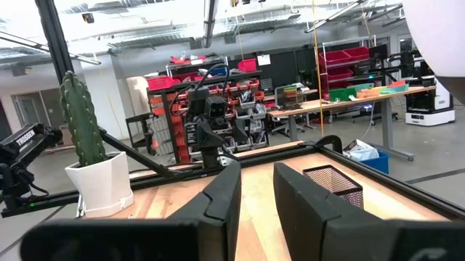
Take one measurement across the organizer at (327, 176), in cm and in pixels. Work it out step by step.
Physical size ~ 9.3 cm
Edge pixels: (314, 168), (362, 198)
Size in the image = sqrt((362 - 314)**2 + (198 - 168)**2) = 57 px
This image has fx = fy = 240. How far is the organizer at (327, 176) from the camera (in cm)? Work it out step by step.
Distance from the camera = focal length * physical size / size in the image = 240 * 9.3 / 57 = 39.2 cm
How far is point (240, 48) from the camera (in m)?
5.039
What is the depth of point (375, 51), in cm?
404.4
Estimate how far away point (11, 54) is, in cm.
450.9
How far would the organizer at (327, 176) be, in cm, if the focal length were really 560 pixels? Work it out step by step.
Distance from the camera = focal length * physical size / size in the image = 560 * 9.3 / 57 = 91.4 cm
